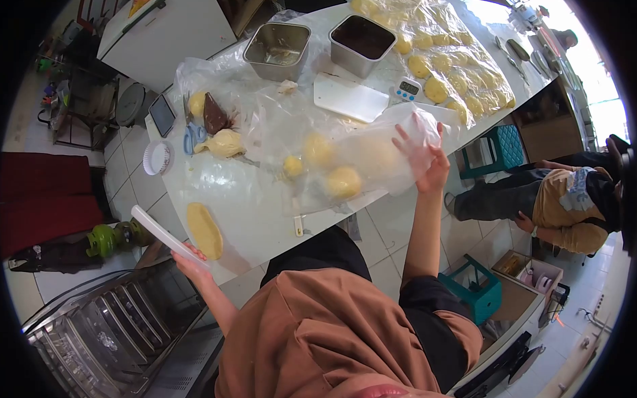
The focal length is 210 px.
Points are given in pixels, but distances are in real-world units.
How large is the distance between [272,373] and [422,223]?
14.17 inches

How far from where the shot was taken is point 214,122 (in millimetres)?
447

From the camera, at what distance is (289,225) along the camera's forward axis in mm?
494

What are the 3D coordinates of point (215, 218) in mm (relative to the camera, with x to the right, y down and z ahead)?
(-269, 50, 496)

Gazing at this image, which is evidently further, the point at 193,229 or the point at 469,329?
the point at 193,229

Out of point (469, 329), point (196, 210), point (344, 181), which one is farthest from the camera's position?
point (196, 210)

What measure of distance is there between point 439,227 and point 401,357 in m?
0.288

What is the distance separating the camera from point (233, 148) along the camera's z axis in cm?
46.0

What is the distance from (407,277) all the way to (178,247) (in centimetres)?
50.0

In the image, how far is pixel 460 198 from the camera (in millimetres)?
1300

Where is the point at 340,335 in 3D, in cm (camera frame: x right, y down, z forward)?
(2.1, 12.8, 16.5)

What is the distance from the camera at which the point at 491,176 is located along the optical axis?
4.161 feet

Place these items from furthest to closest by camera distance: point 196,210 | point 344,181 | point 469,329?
point 196,210, point 344,181, point 469,329

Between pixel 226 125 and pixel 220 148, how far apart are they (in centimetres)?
6.5

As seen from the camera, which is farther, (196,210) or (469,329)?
(196,210)

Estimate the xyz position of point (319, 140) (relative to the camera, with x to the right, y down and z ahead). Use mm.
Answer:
(2, -121, 427)

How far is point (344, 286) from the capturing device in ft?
0.817

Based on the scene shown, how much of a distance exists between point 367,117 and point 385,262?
116.2 centimetres

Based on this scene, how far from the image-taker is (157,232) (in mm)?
354

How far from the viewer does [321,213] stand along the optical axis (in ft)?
1.610

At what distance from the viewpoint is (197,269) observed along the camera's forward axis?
1.224 feet

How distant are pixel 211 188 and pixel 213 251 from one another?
0.540 feet
